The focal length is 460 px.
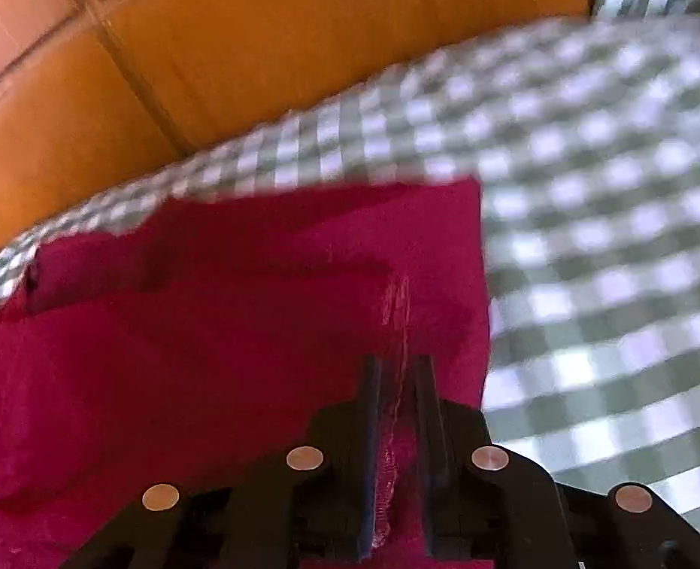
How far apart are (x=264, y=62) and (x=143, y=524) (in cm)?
35.4

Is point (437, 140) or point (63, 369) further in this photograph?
point (437, 140)

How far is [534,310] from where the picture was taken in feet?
0.59

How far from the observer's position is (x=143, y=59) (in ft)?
1.06

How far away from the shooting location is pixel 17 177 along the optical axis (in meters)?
0.40

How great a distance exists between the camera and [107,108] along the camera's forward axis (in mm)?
354

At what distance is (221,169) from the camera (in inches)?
12.10

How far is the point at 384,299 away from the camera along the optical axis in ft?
0.55

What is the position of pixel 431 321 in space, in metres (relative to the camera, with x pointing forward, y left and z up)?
(0.166, -0.029, -0.013)

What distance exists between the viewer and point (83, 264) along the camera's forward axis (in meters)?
0.28

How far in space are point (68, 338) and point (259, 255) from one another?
0.358ft

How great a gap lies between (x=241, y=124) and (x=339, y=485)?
368 mm

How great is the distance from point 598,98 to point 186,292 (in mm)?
234

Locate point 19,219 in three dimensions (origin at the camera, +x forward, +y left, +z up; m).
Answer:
(0.440, 0.387, 0.067)

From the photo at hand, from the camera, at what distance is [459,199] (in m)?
0.19

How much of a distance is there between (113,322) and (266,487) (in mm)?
165

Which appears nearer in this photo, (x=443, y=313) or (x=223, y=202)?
(x=443, y=313)

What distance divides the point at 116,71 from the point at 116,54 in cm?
1.6

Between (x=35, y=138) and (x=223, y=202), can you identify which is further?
(x=35, y=138)

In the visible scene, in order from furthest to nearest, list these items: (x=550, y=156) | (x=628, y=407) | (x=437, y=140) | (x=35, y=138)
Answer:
(x=35, y=138) > (x=437, y=140) > (x=550, y=156) > (x=628, y=407)

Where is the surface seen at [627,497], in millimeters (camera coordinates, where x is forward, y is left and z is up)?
(61, -44, -36)

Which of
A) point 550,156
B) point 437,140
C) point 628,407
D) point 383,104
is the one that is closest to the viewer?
point 628,407

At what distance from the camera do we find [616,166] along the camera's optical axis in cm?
19.7
